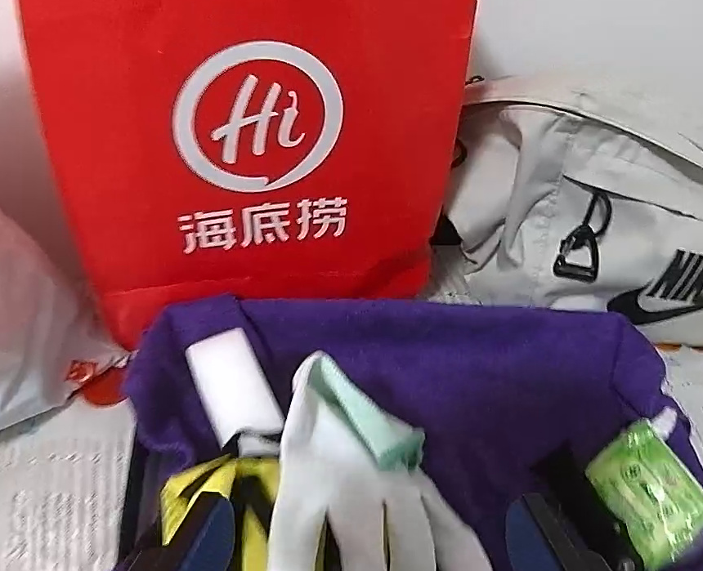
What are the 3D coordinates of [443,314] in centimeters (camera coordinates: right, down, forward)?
(6.0, 1.8, 32.5)

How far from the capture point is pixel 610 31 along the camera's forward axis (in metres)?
0.377

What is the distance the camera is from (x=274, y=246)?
0.299m

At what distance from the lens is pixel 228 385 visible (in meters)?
0.228

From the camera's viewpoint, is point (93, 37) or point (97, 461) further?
point (97, 461)

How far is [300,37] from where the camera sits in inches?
8.69

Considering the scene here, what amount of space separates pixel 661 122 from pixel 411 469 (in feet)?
0.941

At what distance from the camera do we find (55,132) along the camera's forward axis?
0.711ft

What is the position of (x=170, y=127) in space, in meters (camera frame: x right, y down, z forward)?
(-0.090, -0.082, 0.234)

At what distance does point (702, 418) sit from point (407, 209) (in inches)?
11.02

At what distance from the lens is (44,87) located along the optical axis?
0.200 m

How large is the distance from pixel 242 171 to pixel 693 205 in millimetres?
309

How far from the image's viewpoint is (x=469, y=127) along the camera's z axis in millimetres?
337

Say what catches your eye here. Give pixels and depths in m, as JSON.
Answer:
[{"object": "white foam block", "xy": [231, 377], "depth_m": 0.230}, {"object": "green tissue pack", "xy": [648, 500], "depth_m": 0.223}, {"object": "purple cloth", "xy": [460, 361], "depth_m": 0.331}, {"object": "white Nike bag", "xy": [624, 214], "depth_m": 0.302}, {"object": "red paper bag", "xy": [256, 116], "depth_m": 0.242}, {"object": "white glove", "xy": [362, 508], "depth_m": 0.195}]

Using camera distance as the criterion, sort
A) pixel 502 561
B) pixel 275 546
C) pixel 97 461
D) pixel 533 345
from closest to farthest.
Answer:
pixel 275 546, pixel 502 561, pixel 97 461, pixel 533 345

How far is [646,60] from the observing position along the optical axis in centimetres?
40.2

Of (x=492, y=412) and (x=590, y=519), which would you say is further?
(x=492, y=412)

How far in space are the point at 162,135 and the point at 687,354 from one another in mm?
436
